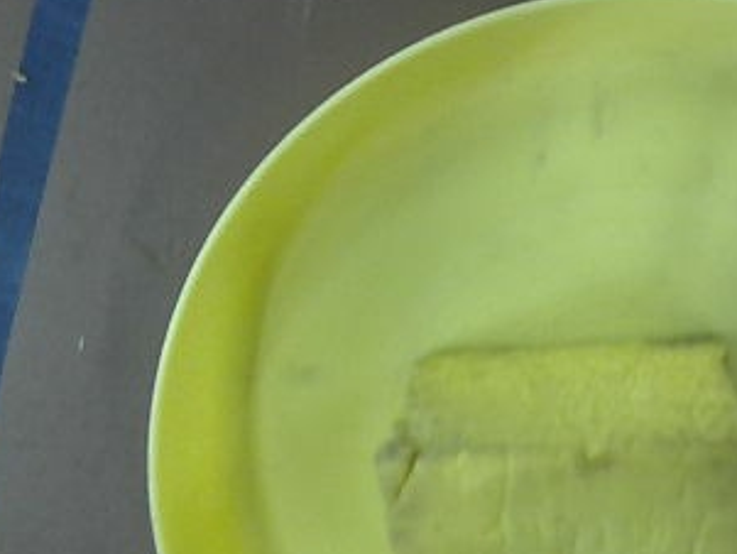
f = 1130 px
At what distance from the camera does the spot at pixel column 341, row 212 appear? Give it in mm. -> roughly 215 millimetres
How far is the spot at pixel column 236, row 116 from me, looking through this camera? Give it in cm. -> roughly 22.1 centimetres
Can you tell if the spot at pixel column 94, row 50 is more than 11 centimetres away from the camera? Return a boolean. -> true
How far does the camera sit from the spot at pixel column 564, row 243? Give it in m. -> roughly 0.212 metres
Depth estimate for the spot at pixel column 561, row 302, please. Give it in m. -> roughly 0.214 metres
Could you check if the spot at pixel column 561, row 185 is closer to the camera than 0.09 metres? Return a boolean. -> false
